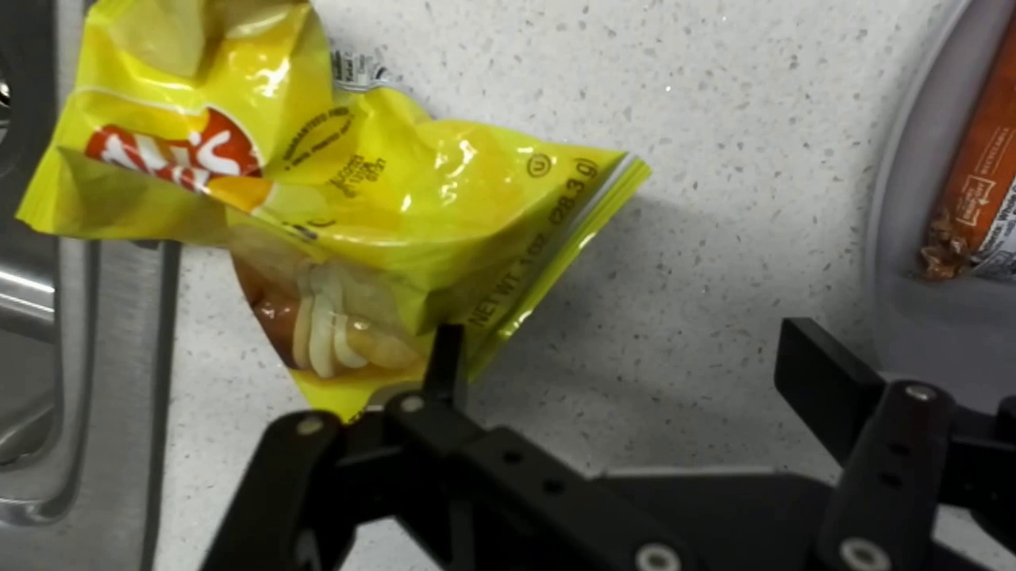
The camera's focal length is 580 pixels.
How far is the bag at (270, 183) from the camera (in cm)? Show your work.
Actual size: about 13.6 cm
Edge pixels: (73, 90), (533, 309)
Size in the image = sqrt((533 - 73)^2 + (309 - 90)^2) = 509 px
Depth = focal length * actual size / size in the image = 580 * 13.6 / 509 = 15.5 cm
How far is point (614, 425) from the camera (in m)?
0.24
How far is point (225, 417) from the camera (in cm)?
25.1
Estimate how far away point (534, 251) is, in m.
0.15
